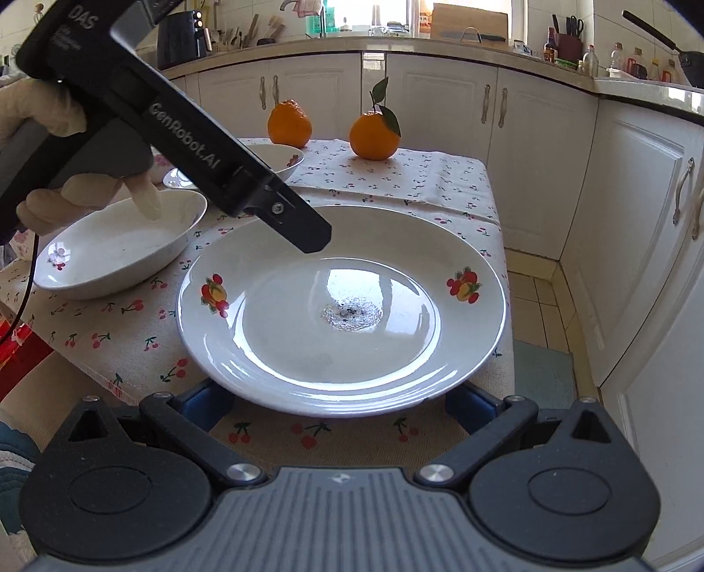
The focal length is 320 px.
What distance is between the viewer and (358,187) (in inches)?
15.01

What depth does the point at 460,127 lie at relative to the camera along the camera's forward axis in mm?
950

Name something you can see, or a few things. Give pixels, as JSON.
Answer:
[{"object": "counter", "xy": [637, 87]}]

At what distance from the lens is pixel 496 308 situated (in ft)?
0.511

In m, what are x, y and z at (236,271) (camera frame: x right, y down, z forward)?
(-0.069, -0.020, 0.207)

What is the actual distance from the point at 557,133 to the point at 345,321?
1.123 m

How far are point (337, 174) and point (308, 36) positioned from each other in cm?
143.4

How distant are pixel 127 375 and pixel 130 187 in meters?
0.103

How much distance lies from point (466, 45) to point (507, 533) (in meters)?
1.147

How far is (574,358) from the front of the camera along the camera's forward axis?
0.812m

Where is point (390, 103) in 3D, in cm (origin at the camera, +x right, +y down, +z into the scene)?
(17.4, -68.8, 97.9)

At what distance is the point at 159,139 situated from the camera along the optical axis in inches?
3.37

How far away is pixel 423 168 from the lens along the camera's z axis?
0.460 metres

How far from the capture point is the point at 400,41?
79.2 cm

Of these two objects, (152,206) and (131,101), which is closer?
(131,101)

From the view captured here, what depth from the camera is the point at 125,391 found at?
0.484 feet

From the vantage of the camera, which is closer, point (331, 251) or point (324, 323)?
point (324, 323)

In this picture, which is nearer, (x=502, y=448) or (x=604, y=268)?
(x=502, y=448)
